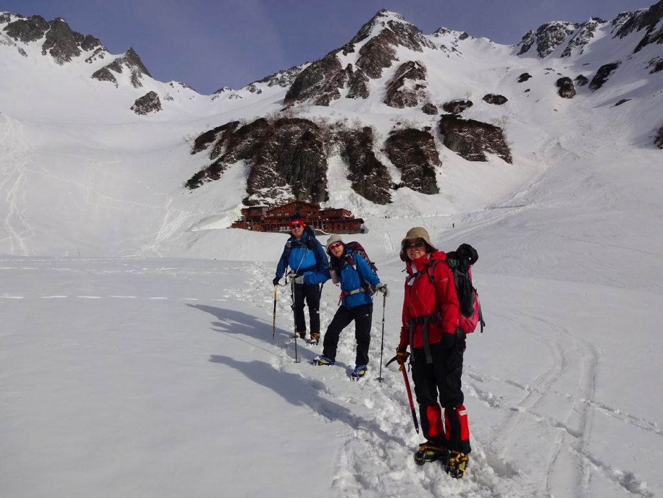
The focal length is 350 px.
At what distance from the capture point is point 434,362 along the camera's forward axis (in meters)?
3.21

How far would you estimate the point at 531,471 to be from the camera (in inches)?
118

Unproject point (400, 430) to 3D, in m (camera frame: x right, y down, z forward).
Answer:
(0.71, 1.88, 3.66)

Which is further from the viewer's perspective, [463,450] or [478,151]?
[478,151]

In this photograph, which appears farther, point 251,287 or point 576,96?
point 576,96

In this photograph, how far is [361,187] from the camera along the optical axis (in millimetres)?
48500

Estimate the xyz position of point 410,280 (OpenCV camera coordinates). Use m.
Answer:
(0.76, 0.31, 3.39)

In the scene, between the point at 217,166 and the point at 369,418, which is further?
the point at 217,166

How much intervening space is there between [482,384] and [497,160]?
5818 cm

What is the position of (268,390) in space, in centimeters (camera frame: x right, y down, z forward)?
(-76, 170, 425)

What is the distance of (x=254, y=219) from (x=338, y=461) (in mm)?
37826

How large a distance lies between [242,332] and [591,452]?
213 inches

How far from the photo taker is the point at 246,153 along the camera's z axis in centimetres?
5128

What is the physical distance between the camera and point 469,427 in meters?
3.73

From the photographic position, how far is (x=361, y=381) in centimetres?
488

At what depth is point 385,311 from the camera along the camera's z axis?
9.22 metres

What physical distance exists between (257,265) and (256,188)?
95.3ft

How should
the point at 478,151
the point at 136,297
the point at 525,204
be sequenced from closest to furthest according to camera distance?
the point at 136,297, the point at 525,204, the point at 478,151

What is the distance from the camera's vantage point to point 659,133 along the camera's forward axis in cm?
4500

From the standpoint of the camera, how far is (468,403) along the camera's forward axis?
4.28 metres

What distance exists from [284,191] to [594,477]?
4606 cm

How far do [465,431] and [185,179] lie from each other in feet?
157

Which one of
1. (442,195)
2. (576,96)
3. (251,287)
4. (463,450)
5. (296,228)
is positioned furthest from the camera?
(576,96)
